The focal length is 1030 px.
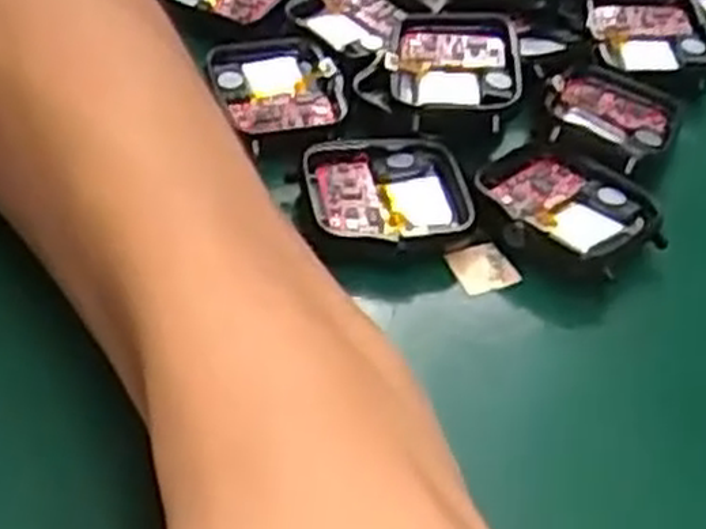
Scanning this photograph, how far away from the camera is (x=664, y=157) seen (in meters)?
0.29

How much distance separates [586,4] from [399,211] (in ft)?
0.40

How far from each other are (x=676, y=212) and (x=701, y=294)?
0.076 ft

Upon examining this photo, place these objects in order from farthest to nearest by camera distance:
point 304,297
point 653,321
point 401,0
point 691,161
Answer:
point 401,0 → point 691,161 → point 653,321 → point 304,297

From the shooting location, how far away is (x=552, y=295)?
10.65 inches

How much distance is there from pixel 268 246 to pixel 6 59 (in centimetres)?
8.3

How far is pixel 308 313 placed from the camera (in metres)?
0.19

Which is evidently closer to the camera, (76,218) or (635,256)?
(76,218)

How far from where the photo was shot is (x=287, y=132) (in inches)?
11.33

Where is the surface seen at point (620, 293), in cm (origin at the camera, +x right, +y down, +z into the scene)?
(6.7, 0.7, 27.0)

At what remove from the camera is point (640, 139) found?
0.30 meters

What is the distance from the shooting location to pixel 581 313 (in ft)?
0.89

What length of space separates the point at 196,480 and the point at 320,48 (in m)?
0.19

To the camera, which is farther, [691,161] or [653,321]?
[691,161]

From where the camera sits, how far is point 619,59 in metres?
0.33

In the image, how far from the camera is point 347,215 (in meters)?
0.27

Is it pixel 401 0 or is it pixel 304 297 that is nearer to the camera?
pixel 304 297

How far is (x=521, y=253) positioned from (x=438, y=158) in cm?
3.7

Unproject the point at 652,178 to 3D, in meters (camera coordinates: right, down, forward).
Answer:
(0.080, -0.023, 0.289)

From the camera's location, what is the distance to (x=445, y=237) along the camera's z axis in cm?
26.7

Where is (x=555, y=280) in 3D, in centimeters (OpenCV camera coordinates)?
(5.1, 0.4, 26.9)

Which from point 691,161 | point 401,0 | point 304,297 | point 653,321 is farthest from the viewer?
point 401,0

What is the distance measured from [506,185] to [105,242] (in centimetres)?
12.6
